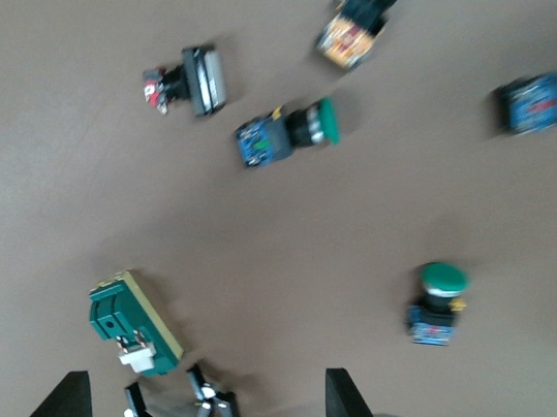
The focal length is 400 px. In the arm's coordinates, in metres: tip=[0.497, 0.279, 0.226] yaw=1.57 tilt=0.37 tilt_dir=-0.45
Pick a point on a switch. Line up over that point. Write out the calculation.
Switch: pixel (134, 322)
Spot straight below the gripper: (261, 189)
Gap right in the picture ~ -0.123 m
Gap up in the picture ~ -0.136 m
Picture right, in the arm's axes = (cos(yaw), sin(yaw)) = (cos(1.57), sin(1.57)) = (0.001, 1.000)
Picture up, in the arm's axes = (-sin(yaw), cos(yaw)) = (-1.000, 0.001)
Move = gap right * picture right + gap up * picture up = -0.123 * (0.001, 1.000) + (-0.136) * (-1.000, 0.001) = (0.136, -0.123) m
Target = tip + move = (0.497, 0.279) + (0.136, -0.123) = (0.633, 0.156) m
Length of the move = sqrt(0.136**2 + (-0.123)**2) = 0.183 m
Already lined up (within 0.02 m)? 0.183 >= 0.02, so no
